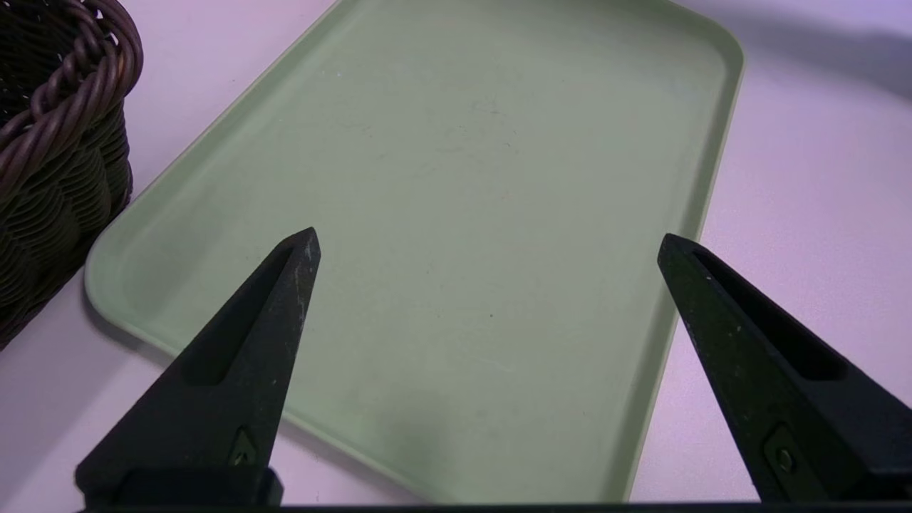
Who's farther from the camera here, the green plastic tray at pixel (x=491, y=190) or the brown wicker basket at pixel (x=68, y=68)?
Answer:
The green plastic tray.
